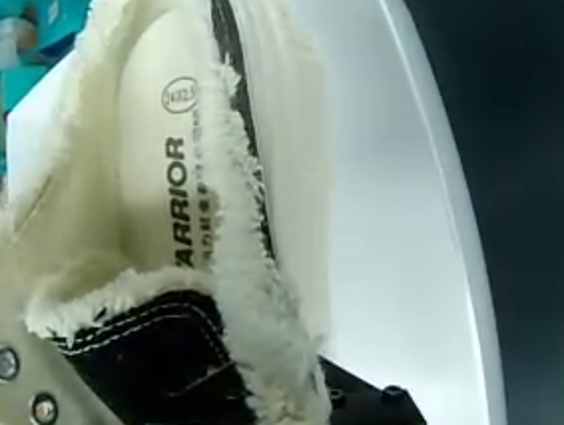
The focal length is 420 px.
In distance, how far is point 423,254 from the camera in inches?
5.25

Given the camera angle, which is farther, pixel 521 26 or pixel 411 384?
pixel 521 26

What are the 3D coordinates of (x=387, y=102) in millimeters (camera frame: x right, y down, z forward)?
(37, -38, 140)

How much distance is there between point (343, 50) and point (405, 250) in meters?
0.075

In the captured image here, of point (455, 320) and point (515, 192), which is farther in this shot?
point (515, 192)

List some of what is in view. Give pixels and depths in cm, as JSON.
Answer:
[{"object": "white shoebox", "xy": [419, 254], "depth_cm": 13.4}]

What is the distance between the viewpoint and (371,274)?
142 mm

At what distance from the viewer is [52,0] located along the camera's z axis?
148.8 cm

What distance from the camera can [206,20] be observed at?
100mm

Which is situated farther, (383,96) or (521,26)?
(521,26)

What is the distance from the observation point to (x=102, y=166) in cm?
11.1

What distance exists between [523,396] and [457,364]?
0.163 m

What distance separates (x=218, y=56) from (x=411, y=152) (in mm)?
73

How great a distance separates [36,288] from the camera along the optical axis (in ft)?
0.296

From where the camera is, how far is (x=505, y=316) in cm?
24.0

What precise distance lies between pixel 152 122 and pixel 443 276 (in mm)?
102

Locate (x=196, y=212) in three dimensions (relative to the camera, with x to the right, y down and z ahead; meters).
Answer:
(-0.023, 0.000, 0.109)

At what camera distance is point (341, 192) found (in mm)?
147
